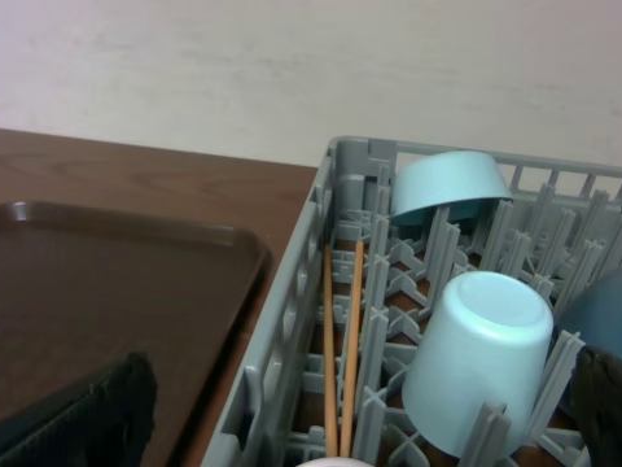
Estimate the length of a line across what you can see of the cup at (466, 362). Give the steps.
Physical span ≈ 6.4 cm
Opposite edges: (417, 350), (539, 380)
Span in the image = sqrt((539 - 417)^2 + (380 - 350)^2) = 126 px
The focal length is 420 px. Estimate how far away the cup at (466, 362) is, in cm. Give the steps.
Distance = focal length * physical span / span in the image = 420 * 6.4 / 126 = 21.3 cm
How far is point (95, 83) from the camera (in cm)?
59.9
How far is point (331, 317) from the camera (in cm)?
32.6
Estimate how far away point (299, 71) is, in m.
0.562
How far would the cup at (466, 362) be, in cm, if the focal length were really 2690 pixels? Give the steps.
Distance = focal length * physical span / span in the image = 2690 * 6.4 / 126 = 136.6 cm
